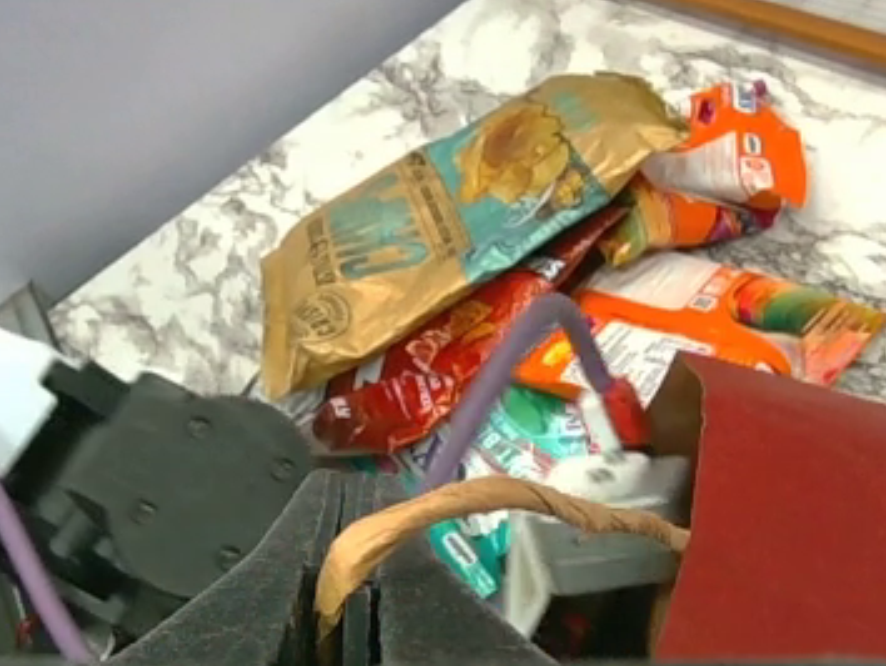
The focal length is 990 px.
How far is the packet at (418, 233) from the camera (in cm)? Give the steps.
True size ≈ 26.4 cm
Endpoints: (266, 331), (649, 88)
Size in the image = √((649 − 266)² + (331 − 88)²) = 454 px
Depth = focal length × true size / size in the image = 990 × 26.4 / 454 = 57.6 cm
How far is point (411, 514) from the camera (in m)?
0.118
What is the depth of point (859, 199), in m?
0.554
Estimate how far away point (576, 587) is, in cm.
27.1
